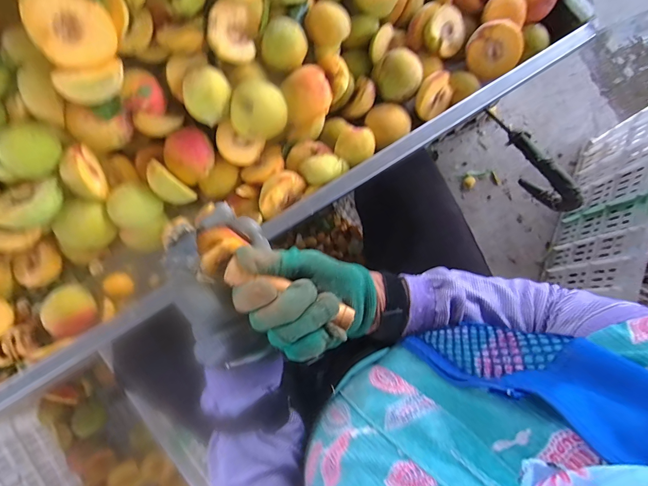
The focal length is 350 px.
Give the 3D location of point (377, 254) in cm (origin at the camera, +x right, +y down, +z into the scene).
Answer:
(9.1, 2.0, 60.5)

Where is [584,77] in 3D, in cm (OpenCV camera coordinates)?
(78.5, -49.8, 105.7)

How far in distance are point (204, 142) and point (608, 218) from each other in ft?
2.772

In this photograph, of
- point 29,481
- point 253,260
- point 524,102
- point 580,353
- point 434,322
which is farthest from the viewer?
point 524,102

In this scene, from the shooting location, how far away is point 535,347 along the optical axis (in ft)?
0.801

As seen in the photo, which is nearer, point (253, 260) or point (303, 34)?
point (253, 260)

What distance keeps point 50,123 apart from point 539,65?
594 millimetres

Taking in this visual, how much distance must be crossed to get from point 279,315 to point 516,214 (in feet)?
2.825

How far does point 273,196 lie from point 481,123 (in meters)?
0.778

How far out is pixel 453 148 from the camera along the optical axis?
946 millimetres

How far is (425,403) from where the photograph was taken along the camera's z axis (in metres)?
0.261

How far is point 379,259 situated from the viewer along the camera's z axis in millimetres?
604

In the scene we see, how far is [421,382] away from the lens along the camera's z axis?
276 millimetres

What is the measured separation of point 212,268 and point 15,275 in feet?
1.060

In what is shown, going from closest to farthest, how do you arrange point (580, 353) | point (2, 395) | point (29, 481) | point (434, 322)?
point (580, 353) < point (434, 322) < point (2, 395) < point (29, 481)

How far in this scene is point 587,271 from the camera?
2.478ft

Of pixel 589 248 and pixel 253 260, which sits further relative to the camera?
pixel 589 248

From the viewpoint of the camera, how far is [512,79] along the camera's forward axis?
0.458 meters

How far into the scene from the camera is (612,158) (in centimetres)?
83.4

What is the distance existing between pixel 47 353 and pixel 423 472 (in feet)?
1.452

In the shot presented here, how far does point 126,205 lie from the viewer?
16.85 inches

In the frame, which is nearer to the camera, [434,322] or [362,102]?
[434,322]

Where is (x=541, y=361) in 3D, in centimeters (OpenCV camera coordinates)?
(14.6, 7.9, 23.7)
